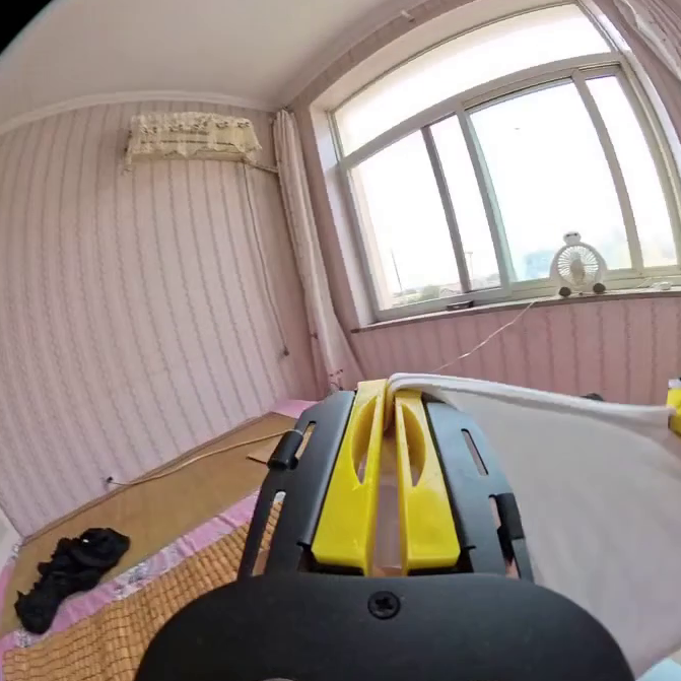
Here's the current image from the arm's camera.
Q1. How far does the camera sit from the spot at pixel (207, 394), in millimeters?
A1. 2161mm

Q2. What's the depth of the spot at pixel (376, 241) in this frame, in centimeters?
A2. 234.8cm

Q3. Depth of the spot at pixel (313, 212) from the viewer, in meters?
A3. 2.447m

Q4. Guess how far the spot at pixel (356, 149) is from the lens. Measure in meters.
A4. 2.232m

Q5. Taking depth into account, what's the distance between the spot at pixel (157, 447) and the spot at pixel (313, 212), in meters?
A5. 2.270m

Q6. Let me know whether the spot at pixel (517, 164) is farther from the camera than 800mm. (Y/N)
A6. Y

